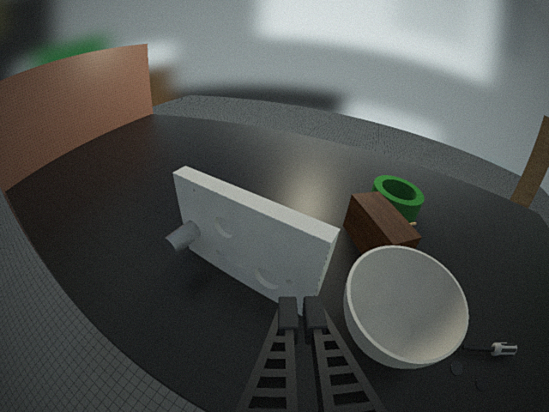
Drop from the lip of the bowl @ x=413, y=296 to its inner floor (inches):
2.8
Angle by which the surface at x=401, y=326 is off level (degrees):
0
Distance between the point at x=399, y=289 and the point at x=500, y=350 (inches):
7.5
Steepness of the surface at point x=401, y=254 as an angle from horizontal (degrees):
84
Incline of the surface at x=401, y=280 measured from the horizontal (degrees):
59
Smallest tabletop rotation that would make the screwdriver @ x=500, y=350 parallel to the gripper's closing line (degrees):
19
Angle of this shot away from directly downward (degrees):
54
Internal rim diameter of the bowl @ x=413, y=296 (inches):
5.5
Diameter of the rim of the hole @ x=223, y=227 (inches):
1.1
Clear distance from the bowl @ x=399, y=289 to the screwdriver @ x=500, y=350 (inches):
2.3
